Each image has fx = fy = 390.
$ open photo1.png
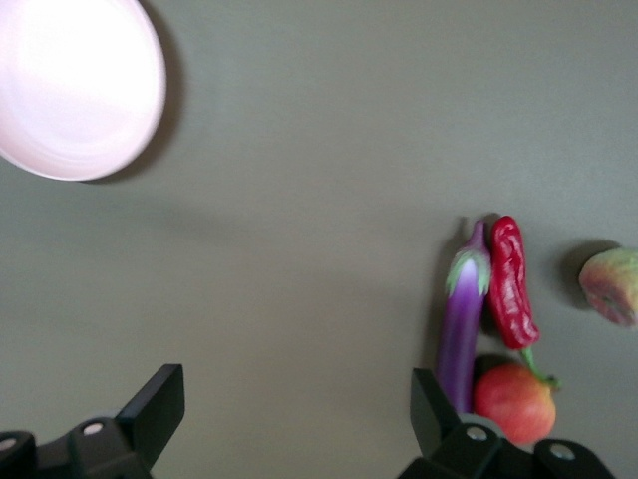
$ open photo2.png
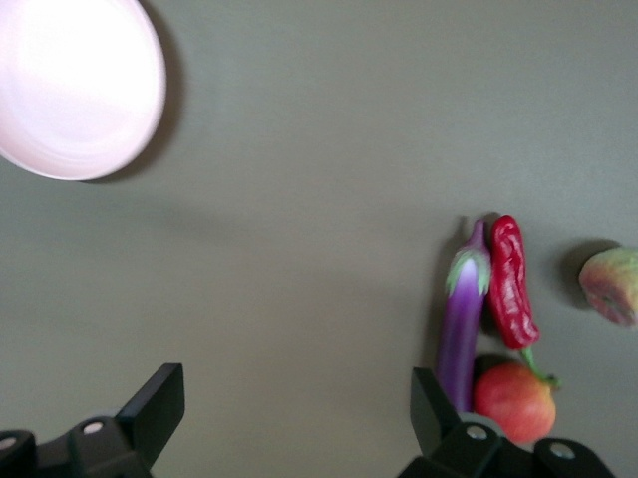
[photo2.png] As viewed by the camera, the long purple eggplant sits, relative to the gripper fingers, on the right.
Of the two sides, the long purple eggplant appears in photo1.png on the right.
